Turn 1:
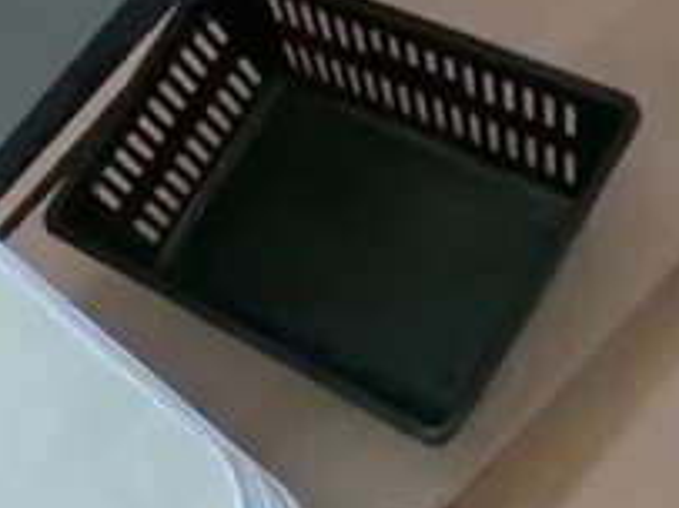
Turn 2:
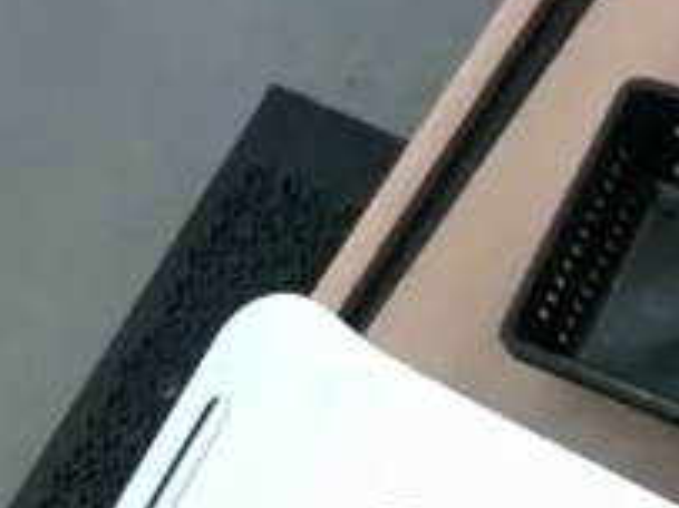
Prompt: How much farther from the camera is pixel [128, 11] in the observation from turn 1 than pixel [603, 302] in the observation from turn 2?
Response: 421 mm.

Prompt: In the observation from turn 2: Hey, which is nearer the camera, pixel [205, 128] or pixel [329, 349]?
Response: Pixel [329, 349].

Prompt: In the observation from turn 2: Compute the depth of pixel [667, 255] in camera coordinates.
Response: 452 mm.

